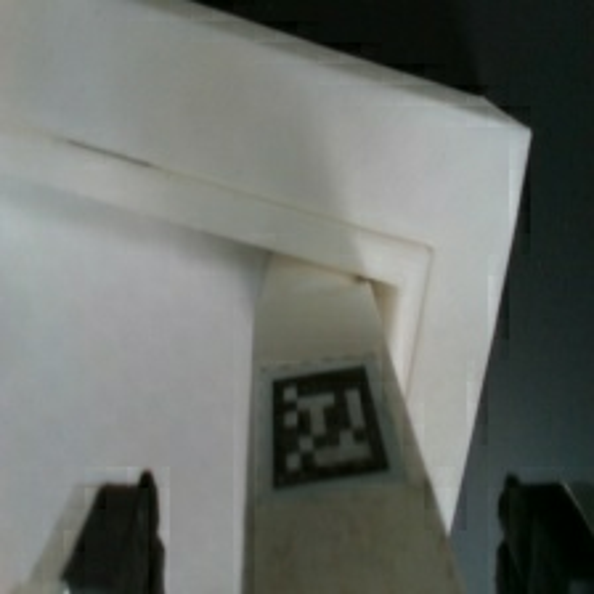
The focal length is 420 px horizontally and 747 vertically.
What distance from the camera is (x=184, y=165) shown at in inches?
4.14

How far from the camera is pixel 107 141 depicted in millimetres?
103

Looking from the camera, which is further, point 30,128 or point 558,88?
point 558,88

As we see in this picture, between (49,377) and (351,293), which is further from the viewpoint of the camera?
(49,377)

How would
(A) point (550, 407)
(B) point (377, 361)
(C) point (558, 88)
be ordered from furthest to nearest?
(A) point (550, 407)
(C) point (558, 88)
(B) point (377, 361)

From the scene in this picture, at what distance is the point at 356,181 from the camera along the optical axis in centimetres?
10.9

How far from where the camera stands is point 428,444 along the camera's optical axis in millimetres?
127

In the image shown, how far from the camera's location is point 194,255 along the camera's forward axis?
0.448 feet

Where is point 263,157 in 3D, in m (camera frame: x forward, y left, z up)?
(0.106, 0.009, 0.019)

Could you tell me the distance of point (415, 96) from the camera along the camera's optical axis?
105 millimetres

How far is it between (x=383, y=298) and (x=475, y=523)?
0.09 metres

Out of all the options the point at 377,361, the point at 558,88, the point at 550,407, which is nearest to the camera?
the point at 377,361

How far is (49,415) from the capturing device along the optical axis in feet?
0.48

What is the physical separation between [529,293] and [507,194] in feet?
0.15

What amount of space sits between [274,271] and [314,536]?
61 mm

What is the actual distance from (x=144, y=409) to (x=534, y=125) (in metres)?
0.14

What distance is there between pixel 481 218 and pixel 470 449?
6.8 centimetres

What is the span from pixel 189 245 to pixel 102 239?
0.089ft

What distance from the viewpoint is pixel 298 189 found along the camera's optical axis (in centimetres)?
10.8

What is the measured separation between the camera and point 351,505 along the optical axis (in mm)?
71

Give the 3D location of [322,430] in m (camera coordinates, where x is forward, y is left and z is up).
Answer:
(0.082, -0.004, -0.015)

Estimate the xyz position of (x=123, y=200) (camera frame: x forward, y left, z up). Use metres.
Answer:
(0.106, 0.045, 0.013)
